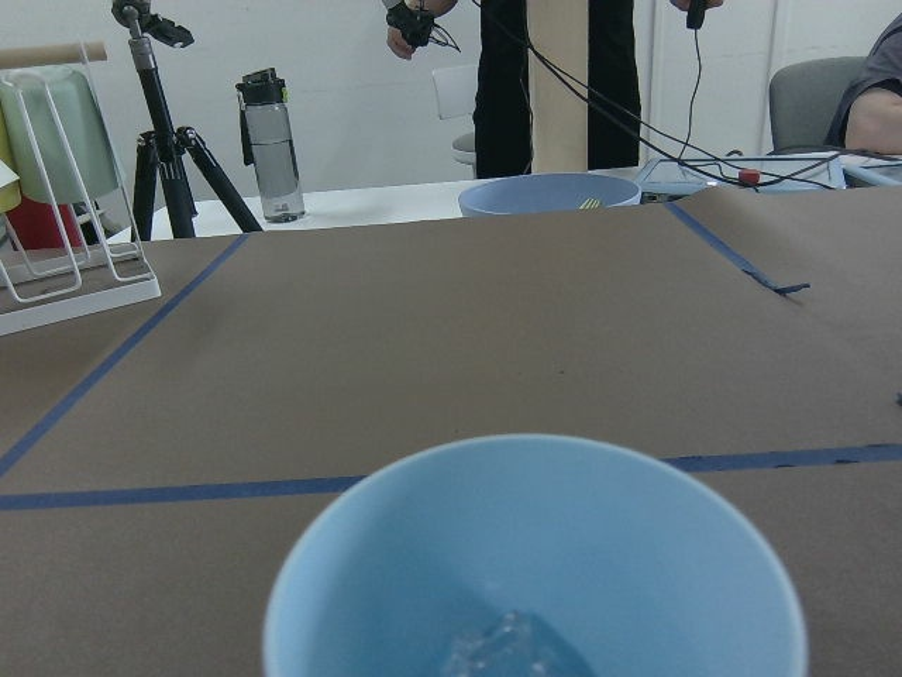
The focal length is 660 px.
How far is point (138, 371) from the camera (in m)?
0.38
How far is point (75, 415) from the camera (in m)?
0.33
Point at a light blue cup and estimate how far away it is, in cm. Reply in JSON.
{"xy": [536, 564], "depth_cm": 13.6}
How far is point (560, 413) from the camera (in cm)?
30.0
